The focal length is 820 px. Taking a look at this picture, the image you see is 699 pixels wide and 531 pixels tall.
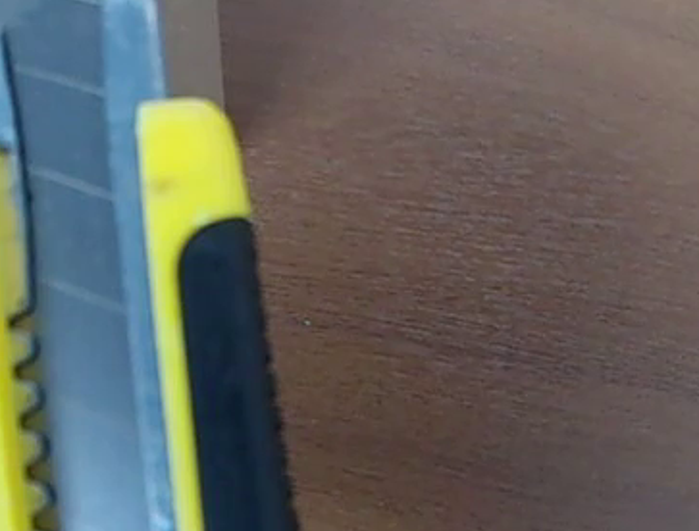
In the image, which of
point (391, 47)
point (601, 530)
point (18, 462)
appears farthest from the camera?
point (391, 47)

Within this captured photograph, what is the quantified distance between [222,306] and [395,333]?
171 mm

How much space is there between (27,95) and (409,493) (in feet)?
0.58

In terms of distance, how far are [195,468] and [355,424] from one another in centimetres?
16.8

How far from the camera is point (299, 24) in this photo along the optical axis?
0.814ft

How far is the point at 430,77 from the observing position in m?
0.25

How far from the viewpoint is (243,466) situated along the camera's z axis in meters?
0.06

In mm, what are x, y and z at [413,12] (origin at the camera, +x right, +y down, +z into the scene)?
(23, -82, 254)

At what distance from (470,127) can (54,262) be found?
0.20m

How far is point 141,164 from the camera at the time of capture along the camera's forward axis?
6.7 cm

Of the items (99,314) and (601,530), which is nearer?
(99,314)

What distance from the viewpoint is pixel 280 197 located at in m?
0.23

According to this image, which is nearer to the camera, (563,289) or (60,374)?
(60,374)

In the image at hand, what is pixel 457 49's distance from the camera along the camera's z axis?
25.3 centimetres

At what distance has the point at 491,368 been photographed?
231 millimetres

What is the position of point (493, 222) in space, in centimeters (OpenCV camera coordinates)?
(4.4, -1.3, 24.1)

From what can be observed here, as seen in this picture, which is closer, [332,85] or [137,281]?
[137,281]

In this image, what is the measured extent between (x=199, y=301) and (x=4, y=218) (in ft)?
0.06

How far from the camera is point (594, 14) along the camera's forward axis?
0.867 ft

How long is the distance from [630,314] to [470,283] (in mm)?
54

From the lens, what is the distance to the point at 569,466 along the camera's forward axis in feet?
0.75

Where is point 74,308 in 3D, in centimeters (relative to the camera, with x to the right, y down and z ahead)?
(-2.2, 0.3, 6.3)

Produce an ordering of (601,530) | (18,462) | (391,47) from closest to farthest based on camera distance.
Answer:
(18,462)
(601,530)
(391,47)
